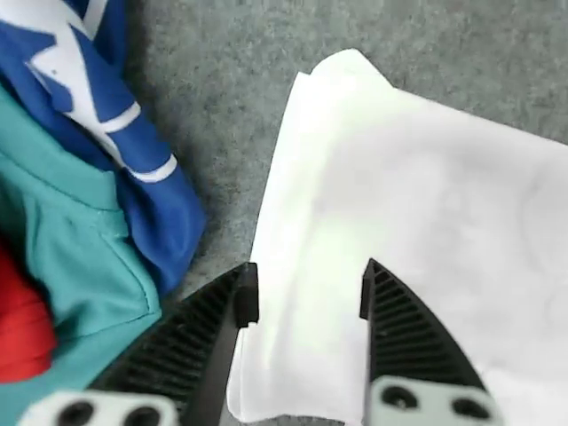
I wonder if point (50, 201) is further away from the camera than point (396, 346).
Answer: yes
Tell me which of point (196, 52) and point (516, 304) sits nearer to the lens.
Answer: point (196, 52)
depth from camera for point (457, 90)
Round it.
Answer: 16 cm
Hey, which is nearer the camera, point (16, 322) or point (509, 208)?
Answer: point (16, 322)
Q: distance between point (516, 304) and point (457, 90)? Round it.
Answer: 10 cm
